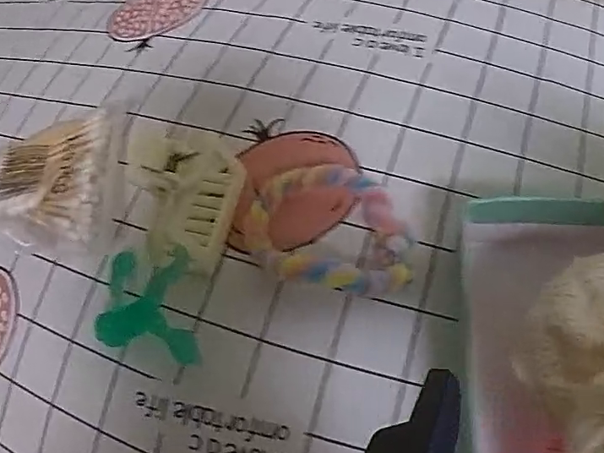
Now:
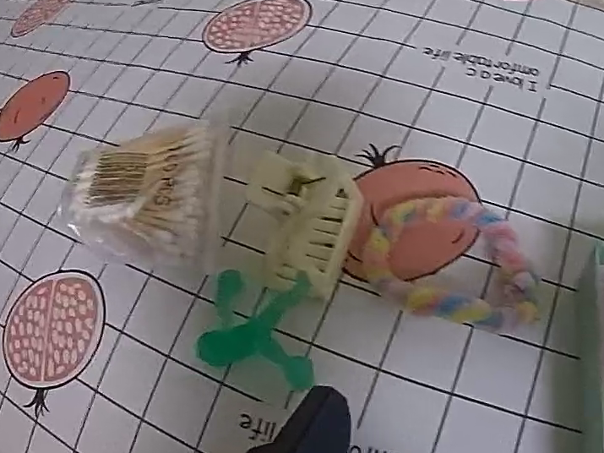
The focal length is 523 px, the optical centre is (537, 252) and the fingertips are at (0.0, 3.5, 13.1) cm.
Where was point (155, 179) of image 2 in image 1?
[54, 169]
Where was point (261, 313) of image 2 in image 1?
[149, 290]
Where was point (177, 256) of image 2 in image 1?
[75, 242]
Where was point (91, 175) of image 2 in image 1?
out of view
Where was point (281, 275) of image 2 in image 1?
[167, 253]
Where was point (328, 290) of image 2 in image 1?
[211, 264]
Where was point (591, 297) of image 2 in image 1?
[461, 257]
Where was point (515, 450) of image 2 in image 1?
[395, 416]
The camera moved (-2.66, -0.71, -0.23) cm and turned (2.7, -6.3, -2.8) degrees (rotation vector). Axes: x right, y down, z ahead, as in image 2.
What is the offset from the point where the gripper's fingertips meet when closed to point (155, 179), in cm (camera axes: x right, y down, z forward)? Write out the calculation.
In image 1: (54, 169)
Lens distortion: too large to triangulate
Estimated depth ≈ 17.1 cm
Right of the camera ≈ -15.7 cm
Down from the camera ≈ -3.0 cm
From the fingertips = (right, down, depth) - fingertips = (-15.7, -3.0, 17.1) - (0.0, 3.5, 13.1) = (-15.7, -6.5, 4.0) cm
If I closed now, would that point be between the fingertips? no
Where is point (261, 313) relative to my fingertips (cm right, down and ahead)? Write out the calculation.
In image 1: (149, 290)
Lens distortion: too large to triangulate
Estimated depth ≈ 16.7 cm
Right of the camera ≈ -9.8 cm
Down from the camera ≈ 2.2 cm
From the fingertips = (right, down, depth) - fingertips = (-9.8, 2.2, 16.7) - (0.0, 3.5, 13.1) = (-9.8, -1.3, 3.6) cm
If I closed now, would that point be between the fingertips? no
